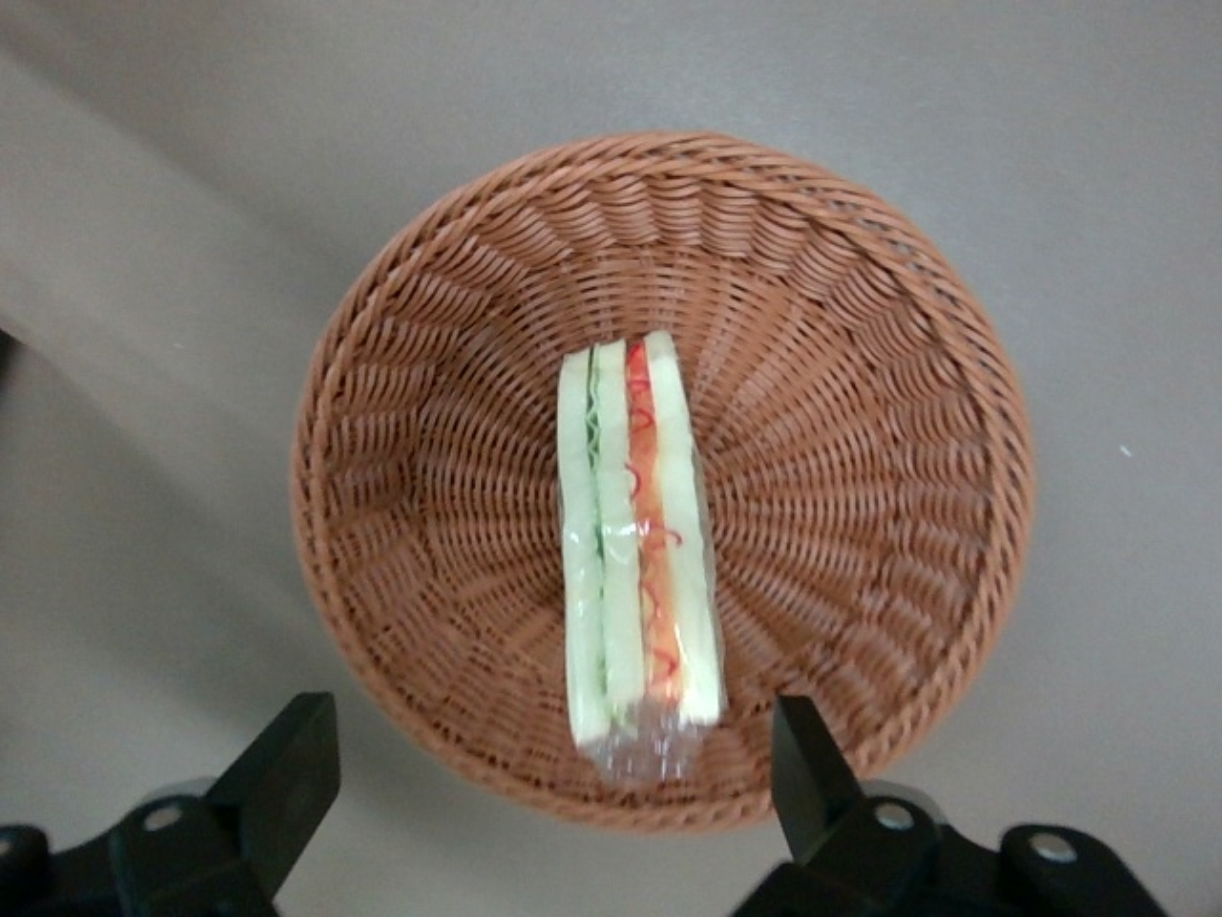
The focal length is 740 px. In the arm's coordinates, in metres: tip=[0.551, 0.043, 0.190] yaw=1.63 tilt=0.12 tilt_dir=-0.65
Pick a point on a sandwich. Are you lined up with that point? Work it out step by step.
Sandwich: pixel (642, 543)
Spot straight below the gripper: (602, 546)
Error right in the picture ≈ 0.014 m
Error up in the picture ≈ 0.001 m
Picture right, in the arm's axes = (cos(yaw), sin(yaw)) = (cos(1.63), sin(1.63)) = (-0.059, 0.998)
Picture up, in the arm's axes = (-sin(yaw), cos(yaw)) = (-0.998, -0.059)
Move = error right × picture right + error up × picture up = 0.014 × (-0.059, 0.998) + 0.001 × (-0.998, -0.059) = (-0.002, 0.014) m
New position = tip + move = (0.551, 0.043) + (-0.002, 0.014) = (0.549, 0.057) m
Distance to move = √((-0.002)² + 0.014²) = 0.014 m
Lined up (within 0.02 m)? 0.014 < 0.02, so yes
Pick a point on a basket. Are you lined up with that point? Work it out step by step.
Basket: pixel (860, 442)
Spot straight below the gripper: (602, 546)
Error right in the picture ≈ 0.105 m
Error up in the picture ≈ 0.020 m
Picture right, in the arm's axes = (cos(yaw), sin(yaw)) = (cos(1.63), sin(1.63)) = (-0.059, 0.998)
Picture up, in the arm's axes = (-sin(yaw), cos(yaw)) = (-0.998, -0.059)
Move = error right × picture right + error up × picture up = 0.105 × (-0.059, 0.998) + 0.020 × (-0.998, -0.059) = (-0.026, 0.104) m
New position = tip + move = (0.551, 0.043) + (-0.026, 0.104) = (0.525, 0.147) m
Distance to move = √((-0.026)² + 0.104²) = 0.107 m
Lined up (within 0.02 m)? 0.107 ≥ 0.02, so no
